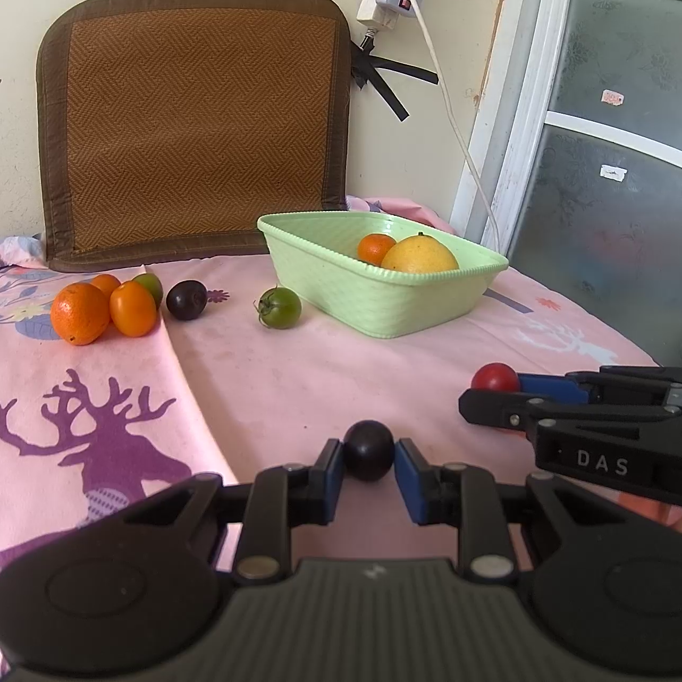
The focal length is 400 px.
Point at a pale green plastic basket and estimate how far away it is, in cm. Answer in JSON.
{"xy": [397, 305], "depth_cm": 25.3}
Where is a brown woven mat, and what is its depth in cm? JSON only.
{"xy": [195, 124], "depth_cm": 36.3}
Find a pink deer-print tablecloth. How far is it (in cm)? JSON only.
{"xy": [269, 385], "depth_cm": 20.9}
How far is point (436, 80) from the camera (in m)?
0.516
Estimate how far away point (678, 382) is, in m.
0.159
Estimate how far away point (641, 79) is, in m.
0.359
